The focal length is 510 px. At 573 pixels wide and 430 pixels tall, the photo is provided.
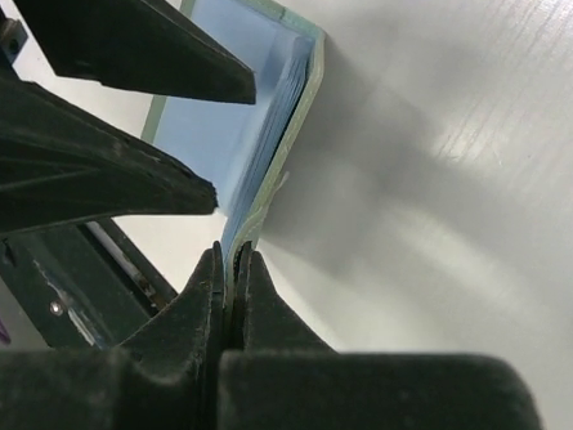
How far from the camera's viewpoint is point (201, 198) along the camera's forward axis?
15.0cm

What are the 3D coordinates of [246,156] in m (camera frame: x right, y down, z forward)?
(-0.019, -0.027, 0.234)

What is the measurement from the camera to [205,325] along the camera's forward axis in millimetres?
90

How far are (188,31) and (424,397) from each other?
0.482 ft

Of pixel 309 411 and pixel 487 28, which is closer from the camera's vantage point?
pixel 309 411

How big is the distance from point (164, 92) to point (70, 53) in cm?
3.4

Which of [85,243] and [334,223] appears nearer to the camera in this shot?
[334,223]

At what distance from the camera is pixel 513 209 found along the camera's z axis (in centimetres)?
17.7

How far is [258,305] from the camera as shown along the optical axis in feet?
0.33

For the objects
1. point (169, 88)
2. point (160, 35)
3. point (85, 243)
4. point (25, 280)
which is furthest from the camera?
point (25, 280)

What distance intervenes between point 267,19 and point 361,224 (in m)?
0.10

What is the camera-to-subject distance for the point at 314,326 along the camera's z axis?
240 mm

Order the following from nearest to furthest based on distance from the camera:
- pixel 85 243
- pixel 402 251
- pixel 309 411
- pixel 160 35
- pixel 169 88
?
pixel 309 411
pixel 160 35
pixel 169 88
pixel 402 251
pixel 85 243

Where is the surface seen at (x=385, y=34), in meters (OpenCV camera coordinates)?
(0.037, -0.069, 0.191)

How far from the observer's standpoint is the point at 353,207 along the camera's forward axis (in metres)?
0.21

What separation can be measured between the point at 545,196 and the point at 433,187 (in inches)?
1.48

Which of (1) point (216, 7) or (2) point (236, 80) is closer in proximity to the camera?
(2) point (236, 80)

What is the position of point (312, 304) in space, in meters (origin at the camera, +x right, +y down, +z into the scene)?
(0.012, 0.041, 0.238)

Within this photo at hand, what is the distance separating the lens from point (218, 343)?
83mm

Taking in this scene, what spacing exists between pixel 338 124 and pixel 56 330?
0.31m

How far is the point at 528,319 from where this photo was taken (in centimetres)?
18.1

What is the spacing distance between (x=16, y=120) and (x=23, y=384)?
0.328 feet

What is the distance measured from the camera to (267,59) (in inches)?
8.63
